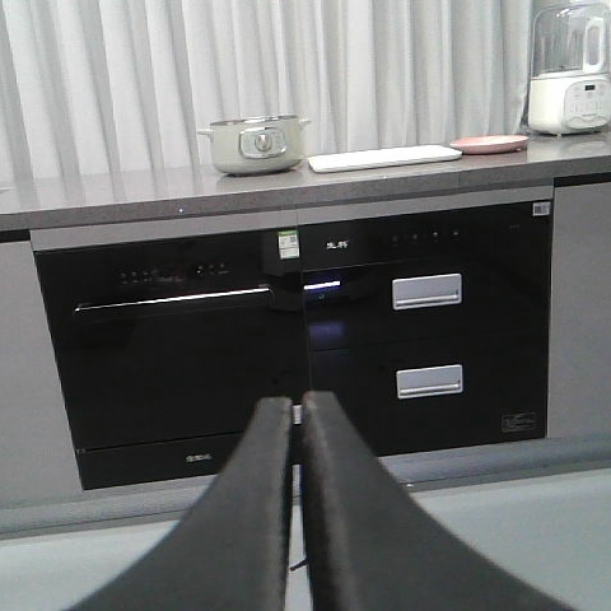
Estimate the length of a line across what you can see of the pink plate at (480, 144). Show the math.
Real size ≈ 20.0 cm
Endpoints: (449, 144), (526, 144)
Size in pixels = 526 − 449 = 77 px
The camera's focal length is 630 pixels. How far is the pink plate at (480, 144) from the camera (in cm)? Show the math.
Distance from the camera = focal length × real size ÷ size in pixels = 630 × 20.0 ÷ 77 = 163.6 cm
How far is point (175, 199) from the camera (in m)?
1.386
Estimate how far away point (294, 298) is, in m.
1.477
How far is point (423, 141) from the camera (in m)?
2.039
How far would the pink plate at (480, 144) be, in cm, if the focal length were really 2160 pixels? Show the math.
Distance from the camera = focal length × real size ÷ size in pixels = 2160 × 20.0 ÷ 77 = 561.0 cm
